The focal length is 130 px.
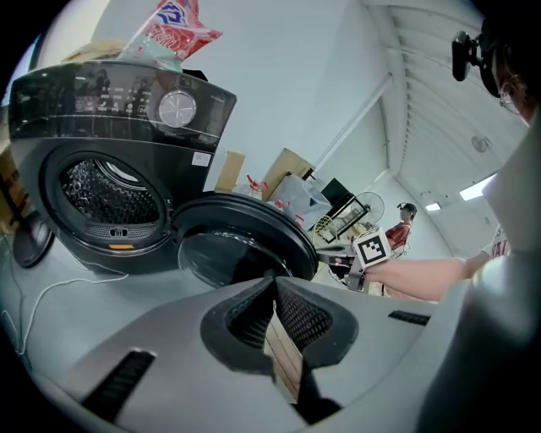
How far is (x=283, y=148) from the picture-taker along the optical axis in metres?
1.185

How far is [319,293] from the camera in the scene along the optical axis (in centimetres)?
7.3

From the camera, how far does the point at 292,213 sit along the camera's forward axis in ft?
4.300

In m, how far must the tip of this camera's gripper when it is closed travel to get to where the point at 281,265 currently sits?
0.156

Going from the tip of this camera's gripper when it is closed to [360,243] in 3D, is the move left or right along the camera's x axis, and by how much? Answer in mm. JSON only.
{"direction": "right", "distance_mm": 183}

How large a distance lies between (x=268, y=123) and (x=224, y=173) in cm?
57.1

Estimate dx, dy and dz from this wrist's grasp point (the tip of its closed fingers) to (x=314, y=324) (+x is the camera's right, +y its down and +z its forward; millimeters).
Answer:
(18, 13, -48)

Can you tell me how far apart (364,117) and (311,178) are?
131.5cm

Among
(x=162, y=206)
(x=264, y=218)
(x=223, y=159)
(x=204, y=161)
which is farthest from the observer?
(x=223, y=159)

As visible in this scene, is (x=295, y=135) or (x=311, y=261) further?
(x=295, y=135)

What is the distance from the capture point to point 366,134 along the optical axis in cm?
166.6

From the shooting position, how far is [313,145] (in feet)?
4.329

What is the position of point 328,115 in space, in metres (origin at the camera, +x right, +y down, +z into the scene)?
(0.593, -1.048, 1.069)

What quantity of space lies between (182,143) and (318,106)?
1.313 m

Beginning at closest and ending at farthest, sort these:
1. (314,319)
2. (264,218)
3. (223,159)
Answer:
(314,319) < (264,218) < (223,159)

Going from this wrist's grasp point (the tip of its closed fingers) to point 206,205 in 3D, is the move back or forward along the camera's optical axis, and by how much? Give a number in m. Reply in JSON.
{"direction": "forward", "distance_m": 0.124}

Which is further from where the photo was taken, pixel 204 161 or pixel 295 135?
pixel 295 135

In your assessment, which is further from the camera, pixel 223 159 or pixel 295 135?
pixel 295 135

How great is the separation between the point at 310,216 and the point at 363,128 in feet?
5.681

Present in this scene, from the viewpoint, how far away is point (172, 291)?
521 millimetres

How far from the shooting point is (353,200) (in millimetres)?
2123

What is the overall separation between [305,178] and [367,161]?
80.84 inches

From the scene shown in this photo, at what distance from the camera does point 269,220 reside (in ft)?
0.806

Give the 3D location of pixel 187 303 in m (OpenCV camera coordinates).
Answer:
(-0.052, 0.054, 0.061)

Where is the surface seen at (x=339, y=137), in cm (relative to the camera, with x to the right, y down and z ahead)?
(86.3, -99.6, 136.9)

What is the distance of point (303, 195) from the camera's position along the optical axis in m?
1.271

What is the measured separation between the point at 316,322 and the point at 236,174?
1212mm
